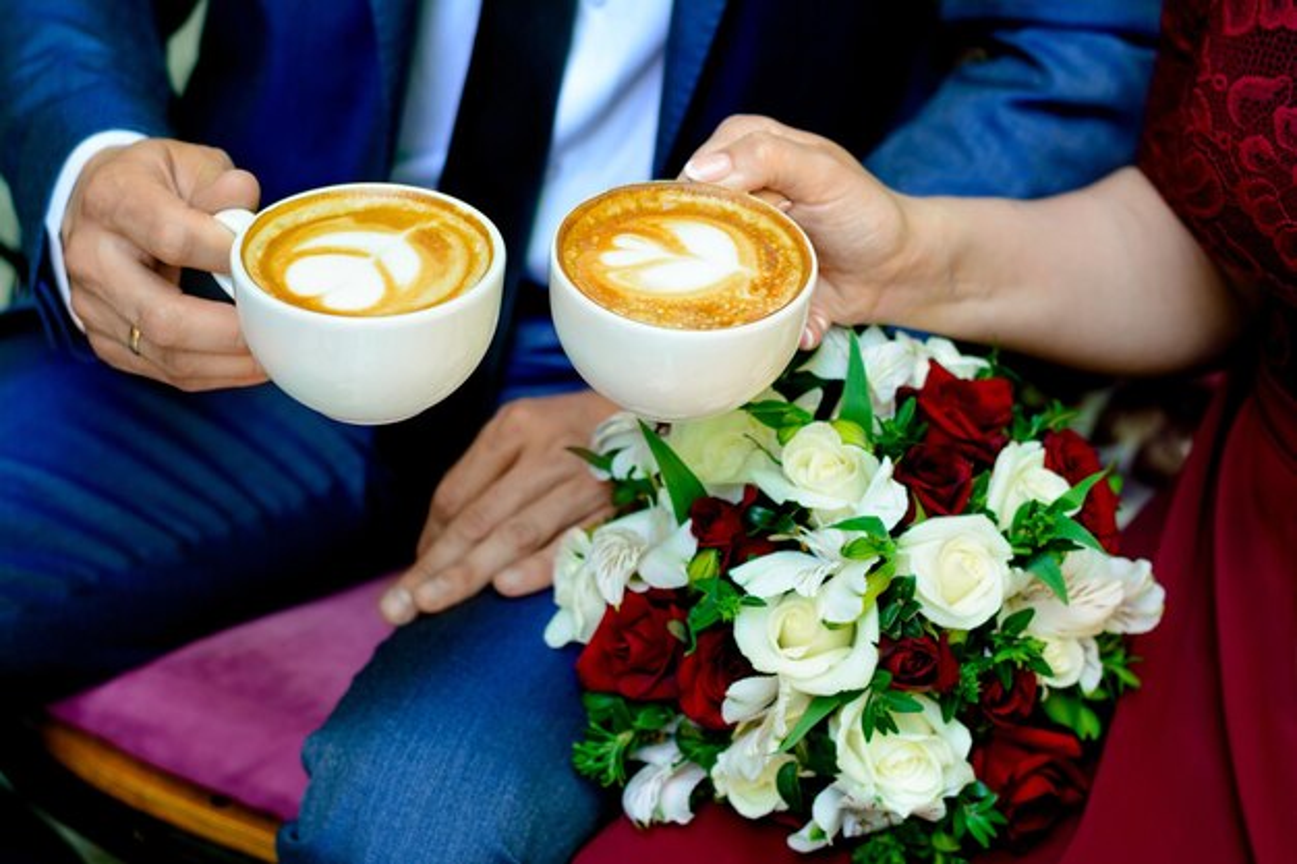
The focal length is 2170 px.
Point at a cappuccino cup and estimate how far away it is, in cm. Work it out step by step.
Pixel: (365, 297)
Edge pixels: (218, 282), (498, 309)
Span in pixels = √((498 − 218)² + (309 − 282)²) = 281 px
Actual span ≈ 9.9 cm
Distance from the camera = focal length × actual span / span in pixels = 2170 × 9.9 / 281 = 76.5 cm
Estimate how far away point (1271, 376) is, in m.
0.92
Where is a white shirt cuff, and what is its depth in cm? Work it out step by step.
Pixel: (63, 204)
Edge pixels: (73, 322), (96, 133)
Span in pixels = √((96 − 73)² + (322 − 133)²) = 190 px
Actual span ≈ 8.5 cm
Distance from the camera = focal length × actual span / span in pixels = 2170 × 8.5 / 190 = 97.1 cm
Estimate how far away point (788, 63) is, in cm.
104.6
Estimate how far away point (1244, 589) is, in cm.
88.8
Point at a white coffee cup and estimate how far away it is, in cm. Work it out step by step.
Pixel: (363, 342)
Edge pixels: (239, 315), (490, 342)
Span in pixels = √((490 − 239)² + (342 − 315)²) = 252 px
Actual span ≈ 8.7 cm
Distance from the camera = focal length × actual span / span in pixels = 2170 × 8.7 / 252 = 74.9 cm
